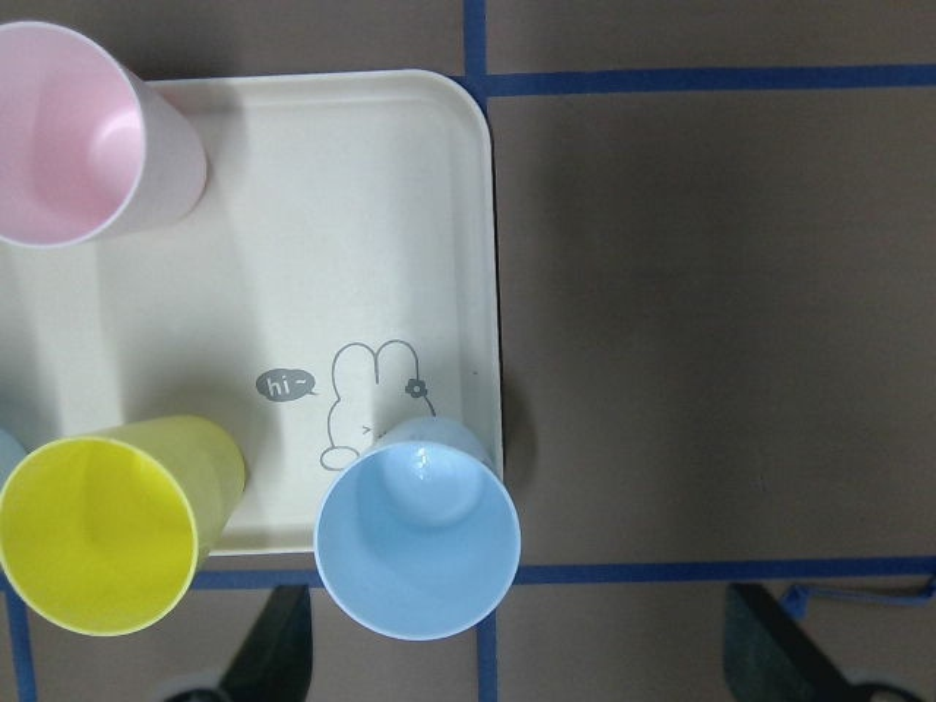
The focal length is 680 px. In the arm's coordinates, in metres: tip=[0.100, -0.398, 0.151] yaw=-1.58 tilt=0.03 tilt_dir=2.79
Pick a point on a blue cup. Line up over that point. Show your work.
Blue cup: at (417, 527)
Where the gripper would land: (502, 428)
Gap right in the picture ≈ -0.040 m
Gap up in the picture ≈ -0.045 m
Picture right, in the arm's axes = (cos(yaw), sin(yaw)) = (cos(-1.58), sin(-1.58)) = (-0.009, -1.000)
Picture up, in the arm's axes = (-sin(yaw), cos(yaw)) = (1.000, -0.009)
Move = gap right × picture right + gap up × picture up = -0.040 × (-0.009, -1.000) + (-0.045) × (1.000, -0.009) = (-0.045, 0.040) m
Target = tip + move = (0.100, -0.398) + (-0.045, 0.040) = (0.055, -0.358) m
Distance to move = √((-0.045)² + 0.040²) = 0.060 m
Lined up to begin with (within 0.02 m)? 0.060 ≥ 0.02, so no
